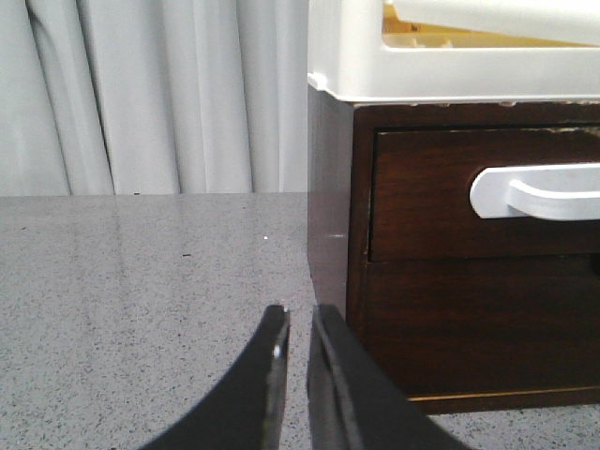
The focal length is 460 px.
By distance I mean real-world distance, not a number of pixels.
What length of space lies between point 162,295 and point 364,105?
333mm

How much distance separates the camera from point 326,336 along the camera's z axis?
3.76 inches

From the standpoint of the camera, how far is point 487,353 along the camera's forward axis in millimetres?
309

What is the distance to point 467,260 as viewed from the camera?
0.28 m

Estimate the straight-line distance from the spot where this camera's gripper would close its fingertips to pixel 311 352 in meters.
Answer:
0.006

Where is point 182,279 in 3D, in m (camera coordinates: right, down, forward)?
(-0.133, 0.083, 0.520)

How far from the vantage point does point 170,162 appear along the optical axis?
0.80 metres

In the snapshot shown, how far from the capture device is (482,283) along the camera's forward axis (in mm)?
290

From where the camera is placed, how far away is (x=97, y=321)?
0.45 metres

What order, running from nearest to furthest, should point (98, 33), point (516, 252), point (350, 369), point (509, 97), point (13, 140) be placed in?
point (350, 369), point (509, 97), point (516, 252), point (98, 33), point (13, 140)

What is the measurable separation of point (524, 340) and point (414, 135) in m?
0.16

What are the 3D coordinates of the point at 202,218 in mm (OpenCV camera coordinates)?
(-148, 19, 701)

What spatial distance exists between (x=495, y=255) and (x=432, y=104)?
102 millimetres

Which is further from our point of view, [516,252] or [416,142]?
[516,252]

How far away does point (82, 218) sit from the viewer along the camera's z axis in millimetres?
707

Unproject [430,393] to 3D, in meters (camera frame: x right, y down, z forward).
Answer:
(0.089, 0.128, 0.319)

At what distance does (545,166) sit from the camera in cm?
26.1

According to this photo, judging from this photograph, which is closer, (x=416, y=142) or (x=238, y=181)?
(x=416, y=142)

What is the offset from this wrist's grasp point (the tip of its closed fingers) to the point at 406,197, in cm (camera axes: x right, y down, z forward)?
(6.2, -3.8, 15.0)

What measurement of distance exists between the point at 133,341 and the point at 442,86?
0.33 m

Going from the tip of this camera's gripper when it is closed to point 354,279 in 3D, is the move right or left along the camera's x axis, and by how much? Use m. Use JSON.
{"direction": "right", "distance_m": 0.034}

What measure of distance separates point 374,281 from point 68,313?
32.8 cm

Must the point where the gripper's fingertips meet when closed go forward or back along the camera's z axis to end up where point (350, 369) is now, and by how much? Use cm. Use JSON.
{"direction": "back", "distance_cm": 3.3}

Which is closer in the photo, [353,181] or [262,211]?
[353,181]

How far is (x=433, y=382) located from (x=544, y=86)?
0.20 metres

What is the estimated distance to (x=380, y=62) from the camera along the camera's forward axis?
24.5 centimetres

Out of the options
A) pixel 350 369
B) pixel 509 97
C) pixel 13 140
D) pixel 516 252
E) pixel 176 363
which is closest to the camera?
pixel 350 369
